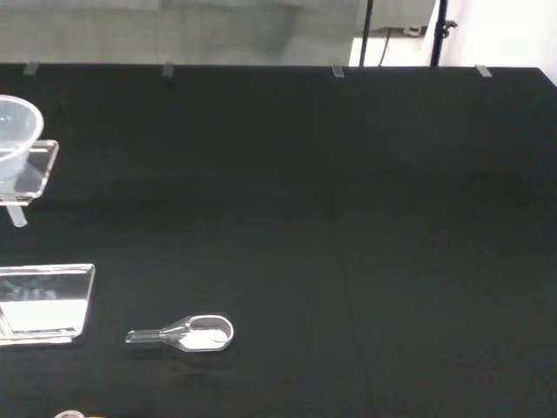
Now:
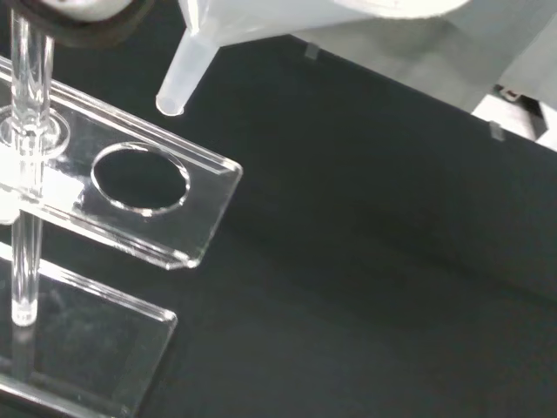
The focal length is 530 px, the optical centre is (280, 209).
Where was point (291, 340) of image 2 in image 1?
[185, 257]
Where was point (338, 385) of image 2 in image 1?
[225, 272]
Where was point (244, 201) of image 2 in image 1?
[132, 183]
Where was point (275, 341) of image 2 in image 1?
[173, 262]
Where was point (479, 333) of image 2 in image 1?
[332, 207]
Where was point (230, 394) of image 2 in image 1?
[146, 302]
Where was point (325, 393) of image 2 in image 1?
[216, 280]
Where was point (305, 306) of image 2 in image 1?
[192, 234]
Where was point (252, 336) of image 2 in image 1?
[156, 264]
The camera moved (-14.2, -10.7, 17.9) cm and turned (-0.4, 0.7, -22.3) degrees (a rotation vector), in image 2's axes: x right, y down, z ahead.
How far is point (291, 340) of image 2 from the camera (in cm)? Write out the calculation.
Same point in image 1: (185, 257)
Lens distortion: small
With the camera's turn undone = (185, 257) rotated by (0.4, -0.7, 22.3) degrees = (168, 213)
Shift in y = 213 − 340 = -127 px
Pixels from centre = 213 − 209 = 4 px
Depth = (focal length × move down − pixels from centre × move ahead) / shift = (530 × (-10.7) − 4 × 17.9) / (-127) = (-5671 − 71.6) / (-127) = -5742.6 / (-127) = 45.2 cm
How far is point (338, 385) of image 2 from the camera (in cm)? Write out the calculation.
Same point in image 1: (225, 272)
Lens distortion: small
With the camera's turn undone = (225, 272) rotated by (0.4, -0.7, 22.3) degrees = (200, 242)
Shift in y = 242 − 385 = -143 px
Pixels from centre = 242 − 209 = 33 px
Depth = (focal length × move down − pixels from centre × move ahead) / shift = (530 × (-10.7) − 33 × 17.9) / (-143) = (-5671 − 590.7) / (-143) = -6261.7 / (-143) = 43.8 cm
